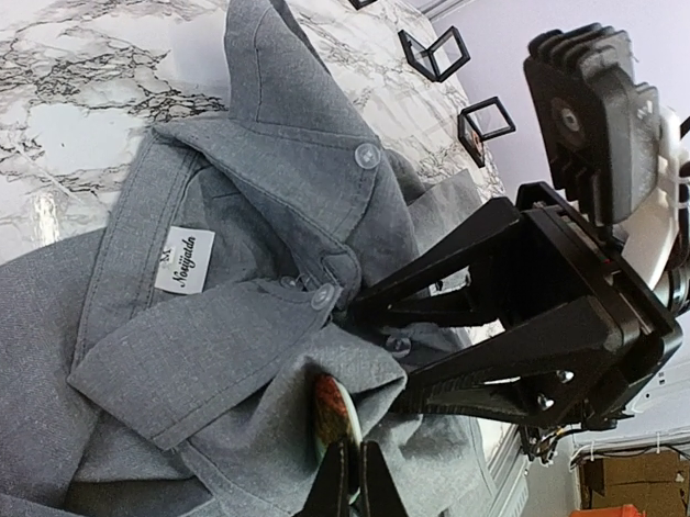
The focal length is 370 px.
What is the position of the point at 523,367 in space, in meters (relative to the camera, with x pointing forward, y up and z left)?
(0.106, -0.035, -0.057)

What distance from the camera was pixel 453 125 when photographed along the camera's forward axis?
52.1 cm

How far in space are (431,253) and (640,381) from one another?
0.10 m

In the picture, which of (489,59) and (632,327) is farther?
(489,59)

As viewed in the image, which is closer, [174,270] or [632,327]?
[632,327]

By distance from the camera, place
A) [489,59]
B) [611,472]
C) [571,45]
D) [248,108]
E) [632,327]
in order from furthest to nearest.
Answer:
[611,472] → [489,59] → [248,108] → [632,327] → [571,45]

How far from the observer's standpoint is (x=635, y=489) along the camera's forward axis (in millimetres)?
1396

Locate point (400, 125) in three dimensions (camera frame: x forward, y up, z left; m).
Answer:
(0.388, 0.146, -0.061)

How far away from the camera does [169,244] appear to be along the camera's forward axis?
0.16m

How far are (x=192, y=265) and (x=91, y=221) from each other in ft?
0.18

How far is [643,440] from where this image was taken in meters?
0.53

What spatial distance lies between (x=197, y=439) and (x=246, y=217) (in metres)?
0.11

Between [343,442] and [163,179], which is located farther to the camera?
[163,179]

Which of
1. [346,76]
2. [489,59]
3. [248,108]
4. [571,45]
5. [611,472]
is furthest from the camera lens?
[611,472]

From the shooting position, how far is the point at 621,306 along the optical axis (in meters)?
0.10

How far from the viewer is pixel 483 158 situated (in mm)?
558

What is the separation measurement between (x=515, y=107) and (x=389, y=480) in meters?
0.73

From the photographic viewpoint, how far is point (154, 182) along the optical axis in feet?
0.54

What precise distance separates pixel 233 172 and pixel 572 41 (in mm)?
146

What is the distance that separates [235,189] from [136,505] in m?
0.16

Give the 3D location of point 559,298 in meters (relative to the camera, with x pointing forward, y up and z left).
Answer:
(0.128, -0.015, -0.084)

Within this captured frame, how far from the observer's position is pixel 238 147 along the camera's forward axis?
0.17 m

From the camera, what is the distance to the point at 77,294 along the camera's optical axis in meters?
0.13
